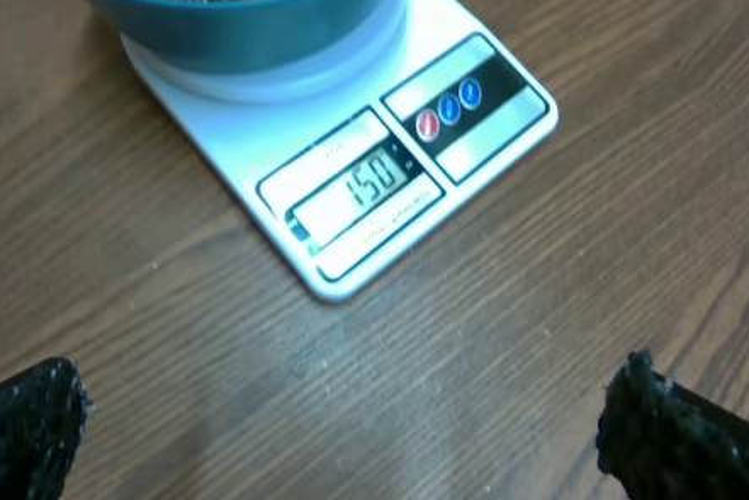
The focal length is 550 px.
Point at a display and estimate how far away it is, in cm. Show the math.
Location: (376, 177)
Endpoints: (306, 229), (396, 161)
Apparent size = √((396 − 306)² + (229 − 161)²) = 113 px
True size ≈ 5.1 cm
Distance from the camera = focal length × true size ÷ apparent size = 550 × 5.1 ÷ 113 = 24.8 cm
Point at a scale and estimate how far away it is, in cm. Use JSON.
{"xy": [398, 118], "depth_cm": 25.9}
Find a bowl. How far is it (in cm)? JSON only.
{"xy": [236, 34], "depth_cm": 19.7}
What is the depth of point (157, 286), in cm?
24.3
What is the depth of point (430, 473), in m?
0.216
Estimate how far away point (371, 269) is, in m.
0.234
